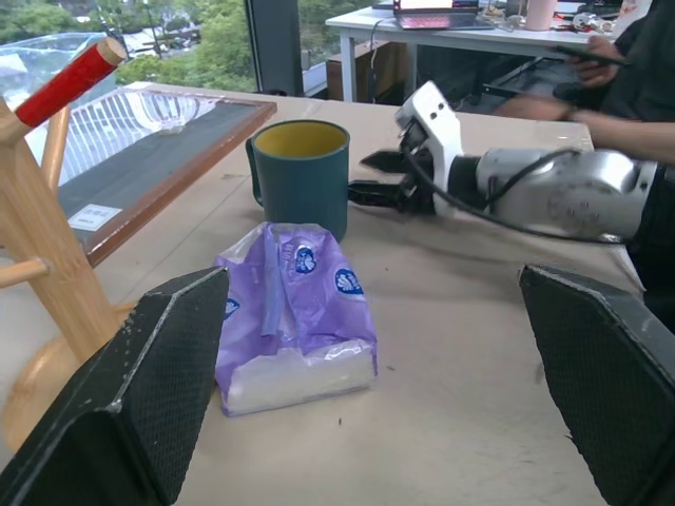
Report the depth difference of the spot at (227, 229) with respect to the spot at (249, 484). (Unit: cm)
Answer:
It's 19.1 centimeters deeper.
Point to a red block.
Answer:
This image doesn't seem to have a red block in it.
Distance of the spot at (489, 399) from the lens, in cm?
Answer:
Depth: 25.5 centimeters.
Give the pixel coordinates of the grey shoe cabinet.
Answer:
No grey shoe cabinet in view, so I can't say.
